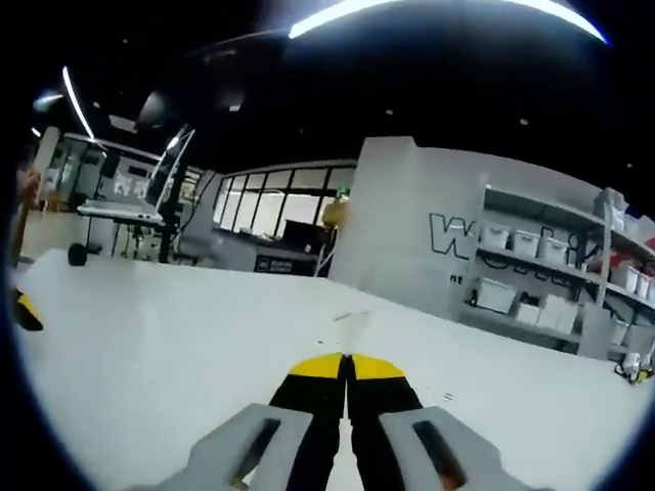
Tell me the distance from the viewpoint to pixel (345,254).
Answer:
2.88 meters.
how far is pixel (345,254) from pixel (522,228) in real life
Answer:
2.32 meters.
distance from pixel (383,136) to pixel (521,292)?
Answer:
2.80 meters.
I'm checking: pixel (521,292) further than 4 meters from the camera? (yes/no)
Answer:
No.
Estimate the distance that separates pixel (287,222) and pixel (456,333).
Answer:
3.69 meters.
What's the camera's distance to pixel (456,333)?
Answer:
0.60 meters.
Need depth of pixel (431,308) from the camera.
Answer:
1.09 meters.
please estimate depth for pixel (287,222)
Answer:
3.91 meters.
